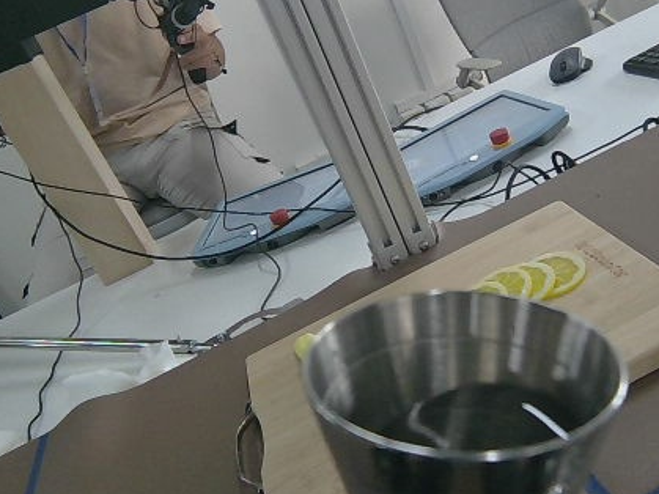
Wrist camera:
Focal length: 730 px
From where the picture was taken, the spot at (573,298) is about 545 mm away.
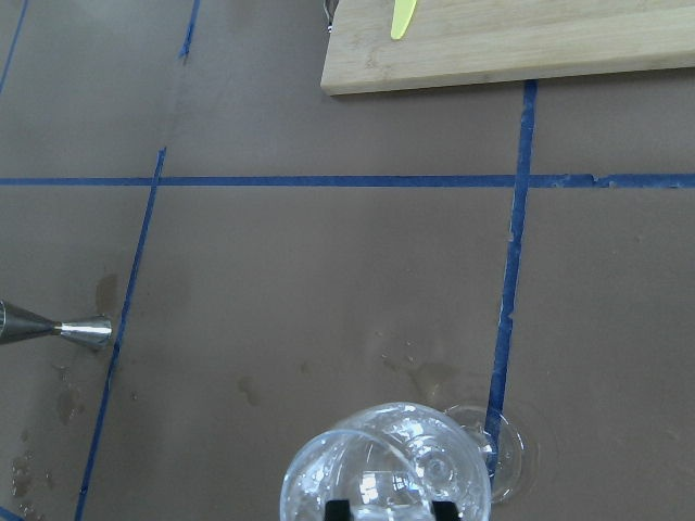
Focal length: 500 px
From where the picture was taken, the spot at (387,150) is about 442 mm away.
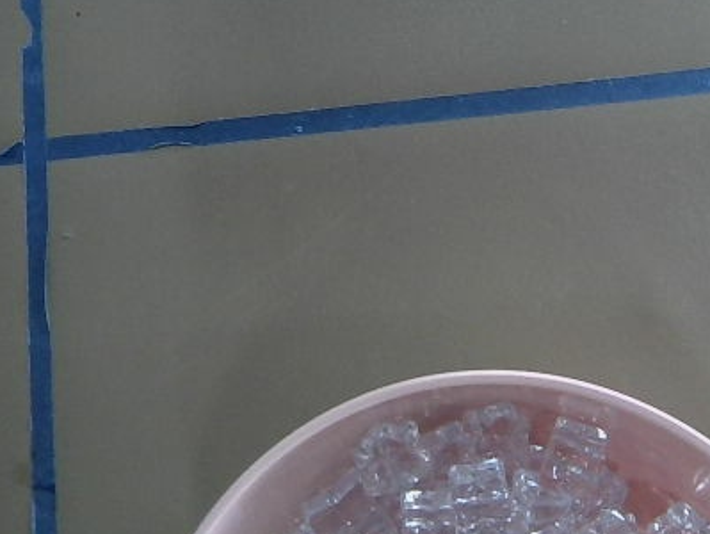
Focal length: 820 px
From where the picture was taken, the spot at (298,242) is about 342 mm away.
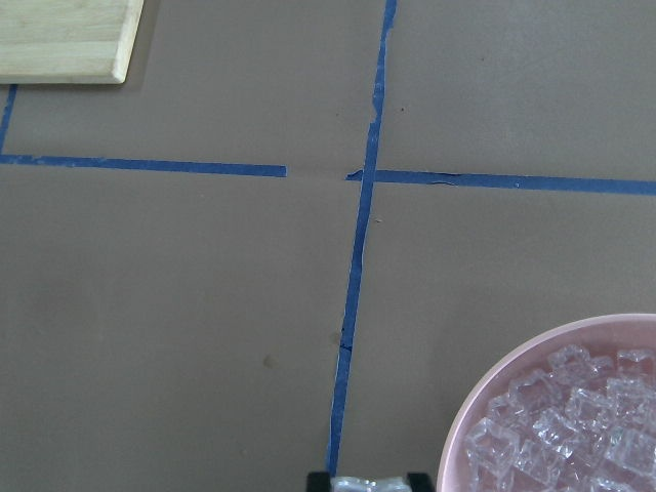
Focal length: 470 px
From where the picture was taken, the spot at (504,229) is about 356 mm away.
